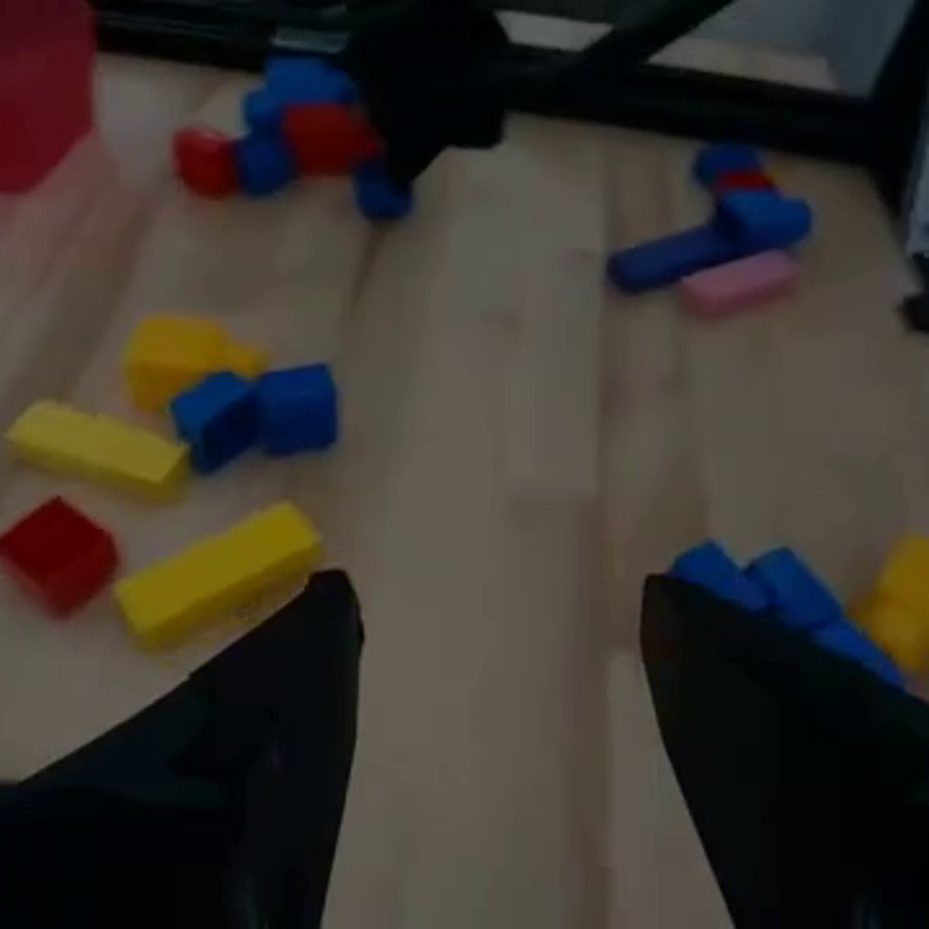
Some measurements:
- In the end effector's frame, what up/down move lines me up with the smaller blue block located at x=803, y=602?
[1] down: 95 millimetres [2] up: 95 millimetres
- [1]
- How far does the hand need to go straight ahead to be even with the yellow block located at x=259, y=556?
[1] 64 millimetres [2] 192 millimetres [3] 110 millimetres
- [2]
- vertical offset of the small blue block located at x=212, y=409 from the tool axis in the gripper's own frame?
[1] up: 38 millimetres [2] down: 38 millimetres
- [2]
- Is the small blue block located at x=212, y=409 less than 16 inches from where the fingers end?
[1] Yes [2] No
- [1]
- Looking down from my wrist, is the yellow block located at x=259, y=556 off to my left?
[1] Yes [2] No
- [1]
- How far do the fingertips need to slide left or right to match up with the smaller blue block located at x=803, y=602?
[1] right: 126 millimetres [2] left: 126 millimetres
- [1]
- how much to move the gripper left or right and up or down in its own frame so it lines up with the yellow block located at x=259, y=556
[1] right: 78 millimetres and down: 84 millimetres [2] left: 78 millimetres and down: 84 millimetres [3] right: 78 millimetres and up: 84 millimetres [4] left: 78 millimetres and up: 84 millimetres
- [2]
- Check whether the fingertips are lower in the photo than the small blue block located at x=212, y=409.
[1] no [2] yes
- [2]
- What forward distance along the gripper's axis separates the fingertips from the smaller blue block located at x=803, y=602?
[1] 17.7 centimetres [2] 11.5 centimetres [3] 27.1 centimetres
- [1]
